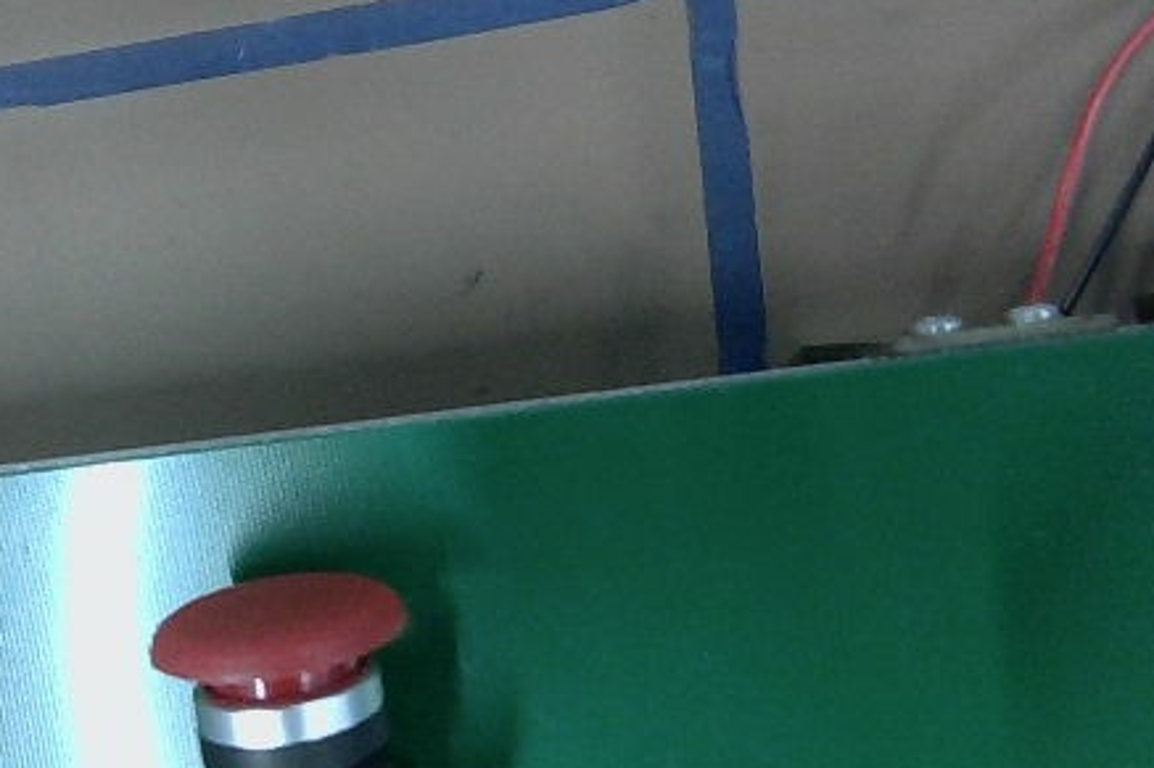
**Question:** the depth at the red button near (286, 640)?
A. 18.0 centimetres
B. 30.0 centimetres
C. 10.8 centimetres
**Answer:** A

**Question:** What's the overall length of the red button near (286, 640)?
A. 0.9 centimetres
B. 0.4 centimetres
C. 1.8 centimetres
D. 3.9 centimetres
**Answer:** D

